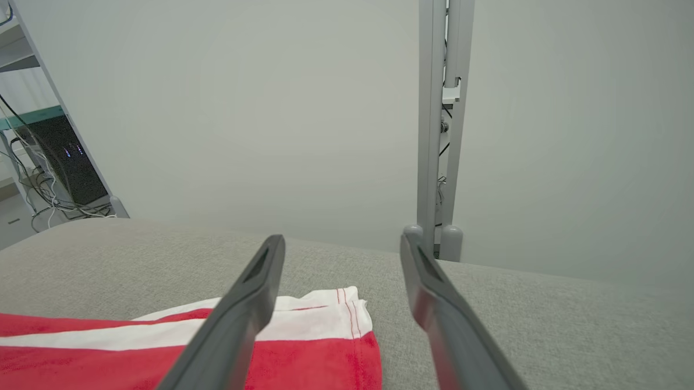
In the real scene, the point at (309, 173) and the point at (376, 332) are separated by 43.7 centimeters, point to point.
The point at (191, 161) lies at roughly 71.4 centimeters from the camera.
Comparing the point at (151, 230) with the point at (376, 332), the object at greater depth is the point at (151, 230).
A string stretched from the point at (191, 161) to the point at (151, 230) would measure 34.2 centimeters.
